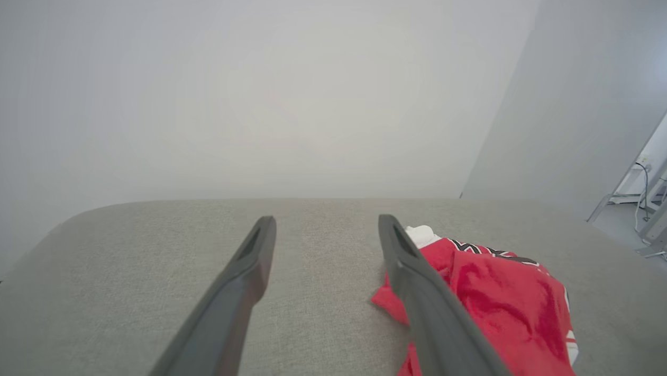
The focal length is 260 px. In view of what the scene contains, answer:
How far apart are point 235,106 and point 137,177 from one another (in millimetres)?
273

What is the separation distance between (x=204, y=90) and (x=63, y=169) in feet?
1.132

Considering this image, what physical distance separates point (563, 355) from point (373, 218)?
0.270m

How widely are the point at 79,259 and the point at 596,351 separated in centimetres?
61.2

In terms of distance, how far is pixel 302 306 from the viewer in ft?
0.928

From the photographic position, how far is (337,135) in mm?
631

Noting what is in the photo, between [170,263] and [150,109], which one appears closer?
[170,263]

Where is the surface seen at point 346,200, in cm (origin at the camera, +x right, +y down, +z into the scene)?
(2.4, 2.3, 46.9)

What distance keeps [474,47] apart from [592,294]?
544 mm

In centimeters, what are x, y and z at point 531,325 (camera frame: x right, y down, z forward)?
(16.0, 11.1, 20.6)

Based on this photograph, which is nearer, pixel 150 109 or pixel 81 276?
pixel 81 276

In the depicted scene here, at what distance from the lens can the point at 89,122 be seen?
0.476 m

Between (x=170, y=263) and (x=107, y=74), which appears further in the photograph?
(x=107, y=74)

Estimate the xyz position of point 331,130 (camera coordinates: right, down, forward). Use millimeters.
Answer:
(-4, -140, 622)

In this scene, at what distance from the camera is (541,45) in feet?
2.015

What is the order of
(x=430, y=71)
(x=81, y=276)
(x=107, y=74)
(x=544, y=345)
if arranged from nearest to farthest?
(x=544, y=345), (x=81, y=276), (x=107, y=74), (x=430, y=71)

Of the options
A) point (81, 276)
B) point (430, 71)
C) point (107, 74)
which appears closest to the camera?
point (81, 276)

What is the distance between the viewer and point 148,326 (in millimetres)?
246

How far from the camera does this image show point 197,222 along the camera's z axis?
39.0 cm

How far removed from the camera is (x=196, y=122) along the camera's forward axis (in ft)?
1.745

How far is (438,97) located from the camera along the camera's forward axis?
2.059ft

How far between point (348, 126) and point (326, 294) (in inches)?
16.84

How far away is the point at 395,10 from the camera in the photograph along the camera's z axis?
1.699ft
